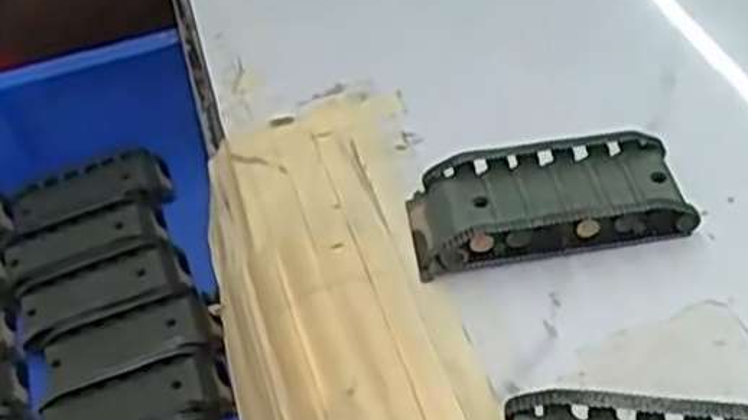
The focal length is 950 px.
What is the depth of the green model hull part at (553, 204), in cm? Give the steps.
Opposite edges: (409, 227), (676, 181)
Actual size ≈ 9.9 cm
Size in pixels = √((676 - 409)² + (227 - 181)²) = 271 px
Distance = focal length × actual size / size in pixels = 950 × 9.9 / 271 = 34.7 cm
